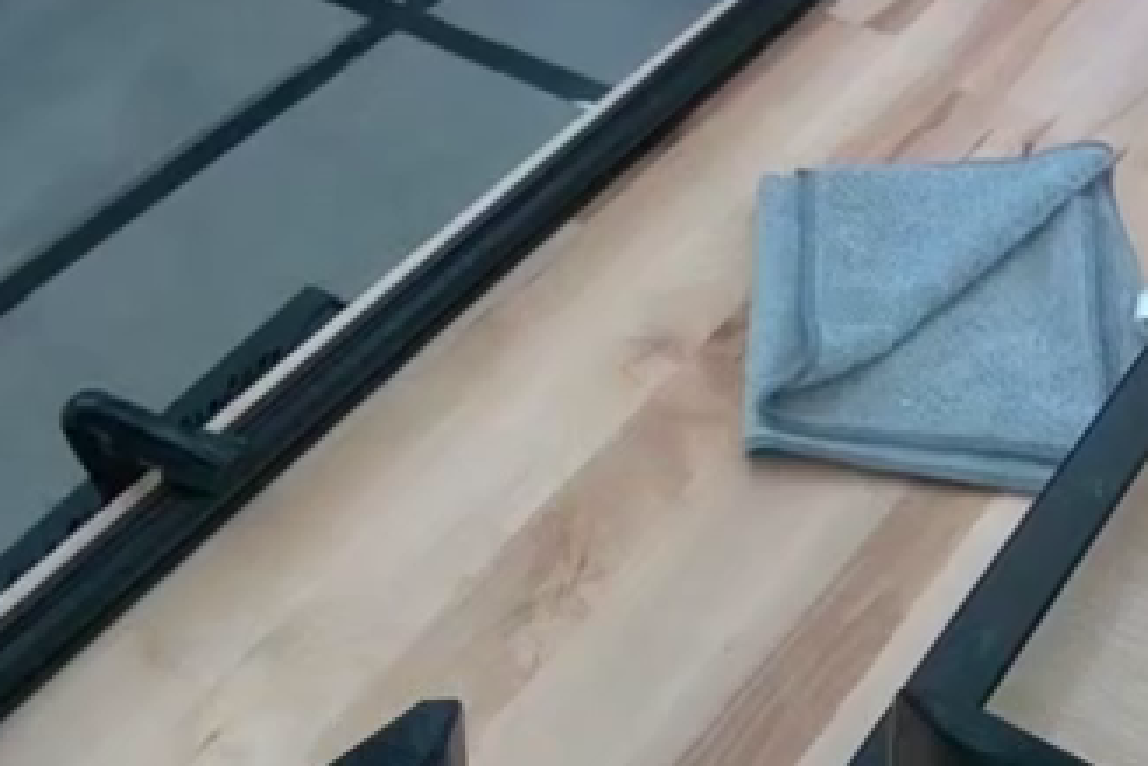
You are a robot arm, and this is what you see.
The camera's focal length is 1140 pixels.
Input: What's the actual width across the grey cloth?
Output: 146 millimetres
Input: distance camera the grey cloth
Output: 440 millimetres
